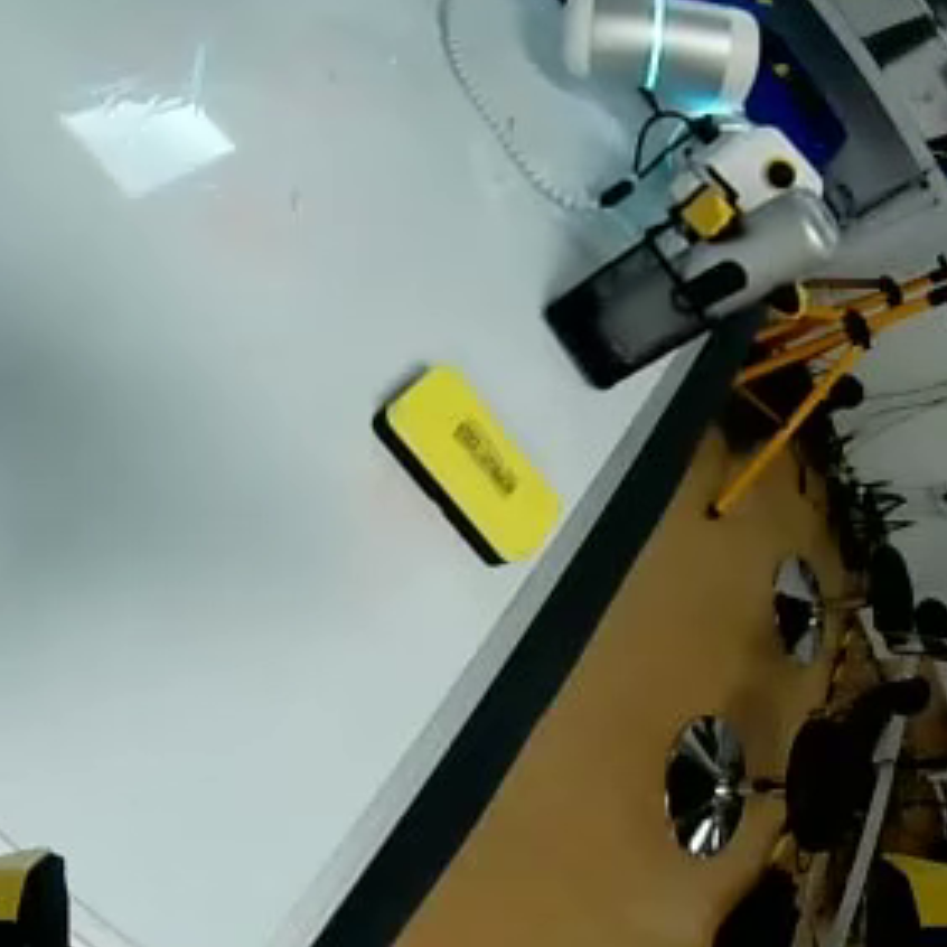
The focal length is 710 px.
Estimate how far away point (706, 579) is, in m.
1.894
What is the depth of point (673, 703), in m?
1.708
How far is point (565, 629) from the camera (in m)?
0.425
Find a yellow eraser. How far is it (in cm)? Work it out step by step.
Position in the image: (438, 428)
Opposite edges: (407, 390), (538, 543)
Size in pixels = sqrt((538 - 407)**2 + (543 - 390)**2) = 201 px
Actual size ~ 10.9 cm
Distance from the camera = focal length * actual size / size in pixels = 710 * 10.9 / 201 = 38.5 cm
